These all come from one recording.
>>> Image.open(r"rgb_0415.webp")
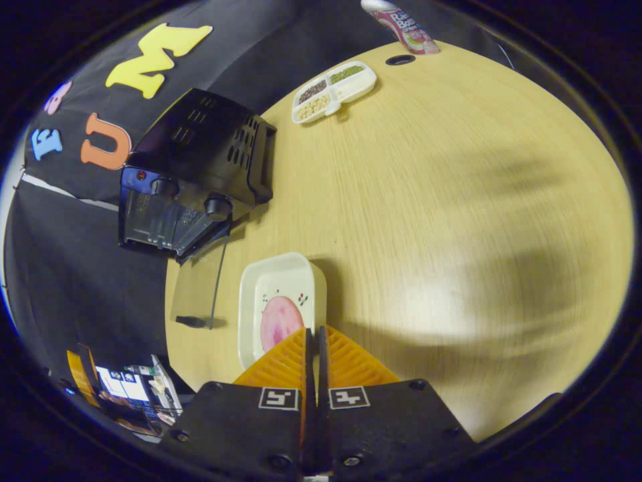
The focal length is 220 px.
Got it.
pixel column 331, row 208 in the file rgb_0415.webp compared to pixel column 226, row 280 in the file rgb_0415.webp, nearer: Pixel column 331, row 208 in the file rgb_0415.webp.
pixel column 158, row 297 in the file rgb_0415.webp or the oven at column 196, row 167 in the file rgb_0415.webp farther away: Pixel column 158, row 297 in the file rgb_0415.webp.
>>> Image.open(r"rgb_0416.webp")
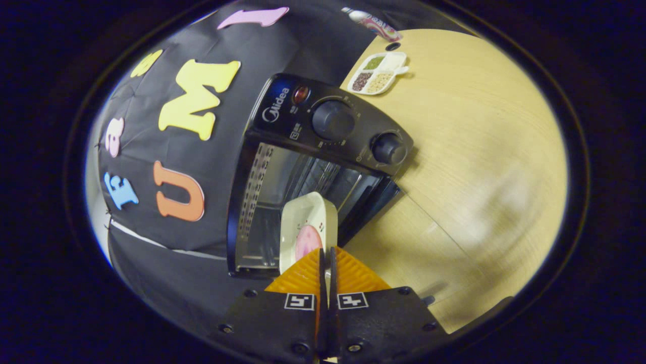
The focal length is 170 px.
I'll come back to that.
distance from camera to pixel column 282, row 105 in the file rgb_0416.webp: 4 inches.
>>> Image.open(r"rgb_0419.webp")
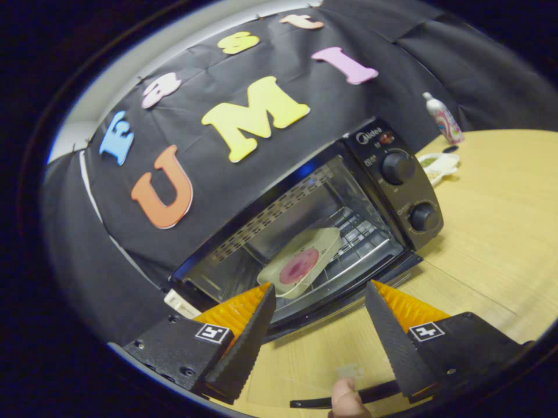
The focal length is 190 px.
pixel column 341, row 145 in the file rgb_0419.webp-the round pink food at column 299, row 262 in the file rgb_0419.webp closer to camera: Pixel column 341, row 145 in the file rgb_0419.webp.
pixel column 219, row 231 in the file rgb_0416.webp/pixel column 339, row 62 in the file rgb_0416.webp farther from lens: Pixel column 219, row 231 in the file rgb_0416.webp.
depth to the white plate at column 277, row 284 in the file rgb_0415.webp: 8 inches.
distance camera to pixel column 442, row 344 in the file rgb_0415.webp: 5 inches.
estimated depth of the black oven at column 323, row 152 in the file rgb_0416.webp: 6 inches.
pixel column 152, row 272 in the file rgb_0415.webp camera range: 37 inches.
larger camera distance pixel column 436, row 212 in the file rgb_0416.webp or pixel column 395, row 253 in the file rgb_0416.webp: Pixel column 395, row 253 in the file rgb_0416.webp.
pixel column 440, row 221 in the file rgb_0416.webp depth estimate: 6 inches.
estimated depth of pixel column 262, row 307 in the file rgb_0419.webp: 4 inches.
